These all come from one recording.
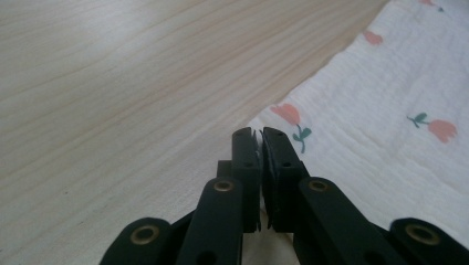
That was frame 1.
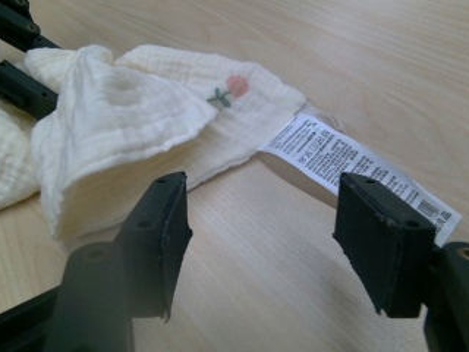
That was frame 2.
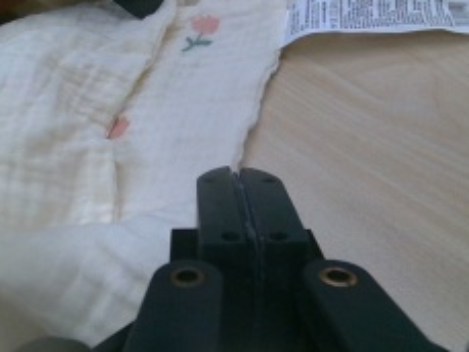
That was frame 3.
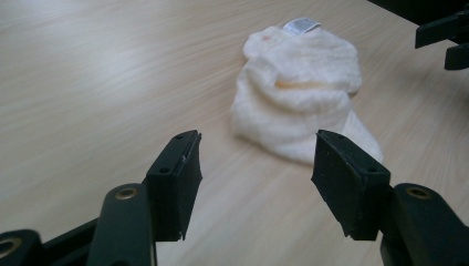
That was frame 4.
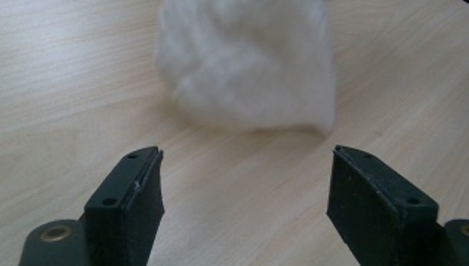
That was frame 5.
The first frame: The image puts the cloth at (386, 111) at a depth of 14.4 cm.
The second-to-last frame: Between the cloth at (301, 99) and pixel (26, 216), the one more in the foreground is pixel (26, 216).
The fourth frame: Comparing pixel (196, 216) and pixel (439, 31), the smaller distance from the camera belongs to pixel (196, 216).
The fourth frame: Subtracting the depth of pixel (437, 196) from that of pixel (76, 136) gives 12.6 cm.
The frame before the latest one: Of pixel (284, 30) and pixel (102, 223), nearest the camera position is pixel (102, 223).
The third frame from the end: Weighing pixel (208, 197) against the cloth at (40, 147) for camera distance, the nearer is pixel (208, 197).
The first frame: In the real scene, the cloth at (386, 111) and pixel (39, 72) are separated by 19.3 cm, point to point.
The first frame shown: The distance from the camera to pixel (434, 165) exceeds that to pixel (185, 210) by 2.9 cm.
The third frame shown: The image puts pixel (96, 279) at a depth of 12.8 cm.
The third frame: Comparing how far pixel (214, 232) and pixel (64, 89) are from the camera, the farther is pixel (64, 89).
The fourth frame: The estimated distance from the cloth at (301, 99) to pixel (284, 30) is 18.5 cm.
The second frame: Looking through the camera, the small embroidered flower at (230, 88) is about 19.9 cm away.
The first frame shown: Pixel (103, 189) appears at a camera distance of 10.0 cm.
